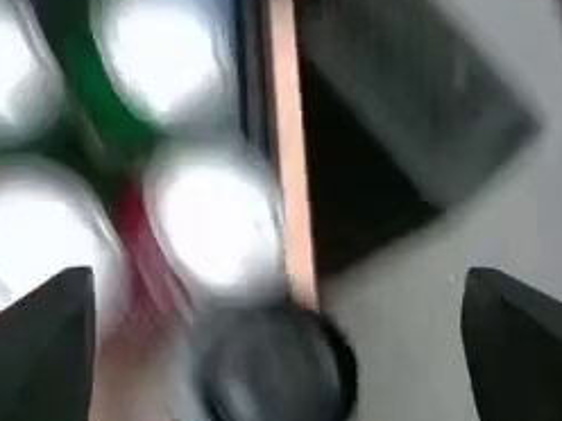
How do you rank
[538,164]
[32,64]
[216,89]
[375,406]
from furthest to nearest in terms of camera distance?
[538,164] > [375,406] > [216,89] > [32,64]

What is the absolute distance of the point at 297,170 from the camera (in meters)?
0.47

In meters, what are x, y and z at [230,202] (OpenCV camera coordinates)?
(-0.019, -0.003, 0.267)

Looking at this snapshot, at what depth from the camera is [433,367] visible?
1.40 meters

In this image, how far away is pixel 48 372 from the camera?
7.8 cm

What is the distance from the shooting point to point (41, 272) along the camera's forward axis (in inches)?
9.17

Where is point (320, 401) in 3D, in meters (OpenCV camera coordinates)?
(0.011, 0.055, 0.216)

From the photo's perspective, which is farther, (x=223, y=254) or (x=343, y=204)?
(x=343, y=204)

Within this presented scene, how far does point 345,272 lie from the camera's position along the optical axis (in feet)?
3.50

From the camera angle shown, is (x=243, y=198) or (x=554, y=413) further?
(x=243, y=198)

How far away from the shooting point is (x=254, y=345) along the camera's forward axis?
21.8cm

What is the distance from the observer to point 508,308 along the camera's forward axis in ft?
0.31

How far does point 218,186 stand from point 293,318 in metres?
0.06

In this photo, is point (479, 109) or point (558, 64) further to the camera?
point (558, 64)

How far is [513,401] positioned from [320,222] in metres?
0.95

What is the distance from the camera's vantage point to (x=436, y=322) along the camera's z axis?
1.44m

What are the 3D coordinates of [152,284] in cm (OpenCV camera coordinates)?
(-4.6, 2.6, 25.8)

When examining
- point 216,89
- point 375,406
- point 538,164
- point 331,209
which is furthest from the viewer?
point 538,164

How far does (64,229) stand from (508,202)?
1.50 metres

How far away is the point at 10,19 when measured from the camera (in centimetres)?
25.7

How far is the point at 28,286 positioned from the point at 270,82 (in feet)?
0.93

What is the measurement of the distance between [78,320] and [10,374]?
18mm

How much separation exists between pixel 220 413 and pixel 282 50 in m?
0.33
